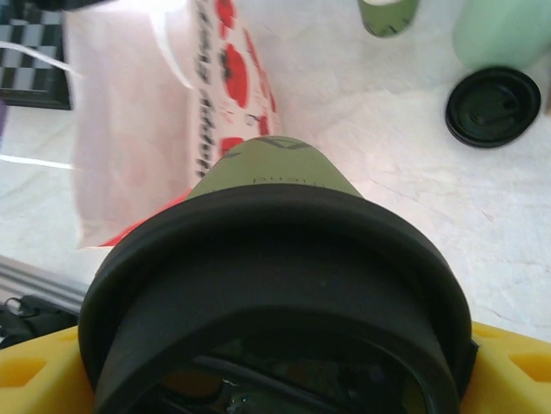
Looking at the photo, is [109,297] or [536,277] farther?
[536,277]

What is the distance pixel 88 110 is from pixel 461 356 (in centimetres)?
29.6

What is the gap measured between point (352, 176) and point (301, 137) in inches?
3.56

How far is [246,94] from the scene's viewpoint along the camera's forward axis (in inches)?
11.78

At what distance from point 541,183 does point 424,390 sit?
1.419 feet

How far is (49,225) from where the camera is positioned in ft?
1.965

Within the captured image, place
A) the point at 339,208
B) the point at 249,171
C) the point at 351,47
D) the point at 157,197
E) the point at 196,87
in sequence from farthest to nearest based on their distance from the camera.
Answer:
the point at 351,47, the point at 157,197, the point at 196,87, the point at 249,171, the point at 339,208

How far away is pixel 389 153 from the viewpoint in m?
0.441

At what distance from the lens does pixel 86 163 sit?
264 millimetres

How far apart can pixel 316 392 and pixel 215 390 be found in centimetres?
2.0

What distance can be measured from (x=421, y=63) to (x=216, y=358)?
0.477 meters

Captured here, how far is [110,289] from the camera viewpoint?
6.6 centimetres

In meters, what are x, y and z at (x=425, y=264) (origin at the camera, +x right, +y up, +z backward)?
(0.028, -0.011, -0.064)

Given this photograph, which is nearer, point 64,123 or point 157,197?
point 157,197

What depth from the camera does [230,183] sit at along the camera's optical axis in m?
0.082

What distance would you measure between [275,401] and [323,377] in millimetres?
11

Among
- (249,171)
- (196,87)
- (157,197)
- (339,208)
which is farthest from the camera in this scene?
(157,197)

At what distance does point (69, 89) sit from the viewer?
0.599 meters

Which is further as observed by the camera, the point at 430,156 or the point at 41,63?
the point at 41,63

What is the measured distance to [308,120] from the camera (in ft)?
1.565

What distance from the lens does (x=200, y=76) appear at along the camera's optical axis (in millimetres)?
233

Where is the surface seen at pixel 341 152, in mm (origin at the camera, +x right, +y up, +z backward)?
(88, 73, -460)

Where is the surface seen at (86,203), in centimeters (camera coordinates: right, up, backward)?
(-14.6, 0.2, -26.0)
